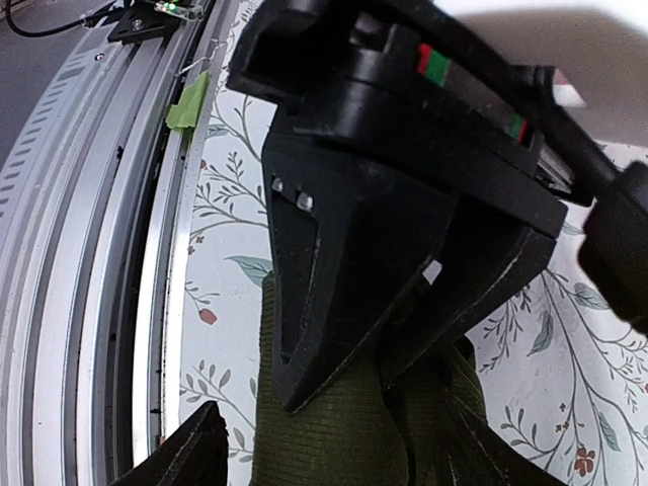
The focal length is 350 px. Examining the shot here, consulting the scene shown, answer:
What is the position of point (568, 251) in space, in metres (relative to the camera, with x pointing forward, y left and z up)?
(0.165, -0.140, -0.006)

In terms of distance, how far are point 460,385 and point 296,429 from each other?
65mm

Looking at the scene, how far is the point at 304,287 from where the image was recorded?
0.329 feet

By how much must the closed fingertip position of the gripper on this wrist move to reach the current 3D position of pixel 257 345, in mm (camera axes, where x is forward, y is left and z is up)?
(44, 30, 9)

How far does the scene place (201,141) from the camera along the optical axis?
0.639ft

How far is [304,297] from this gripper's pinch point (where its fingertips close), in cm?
3.7

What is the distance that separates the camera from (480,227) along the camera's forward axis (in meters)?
0.079

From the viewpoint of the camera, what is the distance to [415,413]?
0.360ft

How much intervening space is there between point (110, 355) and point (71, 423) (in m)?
0.041

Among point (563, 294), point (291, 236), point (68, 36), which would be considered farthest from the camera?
point (68, 36)

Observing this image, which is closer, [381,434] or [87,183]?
[381,434]

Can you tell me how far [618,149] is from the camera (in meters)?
0.215

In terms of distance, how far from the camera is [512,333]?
0.143 m

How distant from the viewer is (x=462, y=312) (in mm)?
79

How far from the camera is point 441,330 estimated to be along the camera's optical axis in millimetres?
83

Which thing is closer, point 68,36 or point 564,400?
point 564,400

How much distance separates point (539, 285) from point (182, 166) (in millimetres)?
220

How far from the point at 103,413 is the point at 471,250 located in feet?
0.547

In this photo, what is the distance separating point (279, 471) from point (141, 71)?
0.918 ft

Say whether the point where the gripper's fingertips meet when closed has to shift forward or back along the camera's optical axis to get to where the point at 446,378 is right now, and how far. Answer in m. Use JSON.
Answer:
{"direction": "forward", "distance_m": 0.023}

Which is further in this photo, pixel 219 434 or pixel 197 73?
pixel 197 73

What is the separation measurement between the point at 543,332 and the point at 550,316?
1.0 cm

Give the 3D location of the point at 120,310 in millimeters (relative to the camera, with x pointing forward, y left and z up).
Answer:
(157, 108, -37)

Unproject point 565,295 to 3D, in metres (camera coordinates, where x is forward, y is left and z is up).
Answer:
(0.153, -0.128, -0.029)

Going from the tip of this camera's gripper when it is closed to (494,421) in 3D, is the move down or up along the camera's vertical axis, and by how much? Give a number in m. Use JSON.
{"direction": "down", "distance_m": 0.027}

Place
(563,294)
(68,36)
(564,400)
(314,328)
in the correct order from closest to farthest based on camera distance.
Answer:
1. (314,328)
2. (564,400)
3. (563,294)
4. (68,36)

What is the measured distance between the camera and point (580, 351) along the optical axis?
138 millimetres
